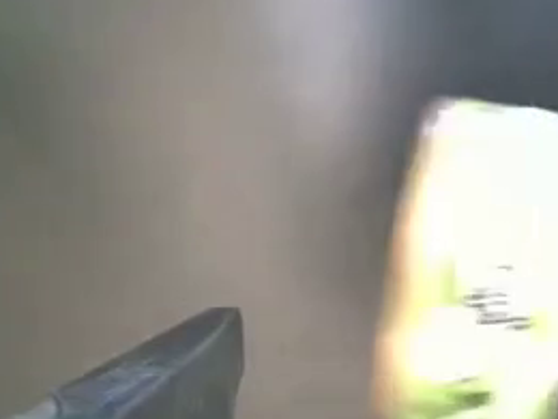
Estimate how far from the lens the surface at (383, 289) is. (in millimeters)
214 millimeters
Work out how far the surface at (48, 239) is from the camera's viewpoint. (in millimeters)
249 millimeters
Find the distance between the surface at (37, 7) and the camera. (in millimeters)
295 millimeters
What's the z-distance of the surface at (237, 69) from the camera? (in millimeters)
262 millimeters
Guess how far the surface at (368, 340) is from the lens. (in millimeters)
209 millimeters
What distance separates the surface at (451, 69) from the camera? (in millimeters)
243 millimeters
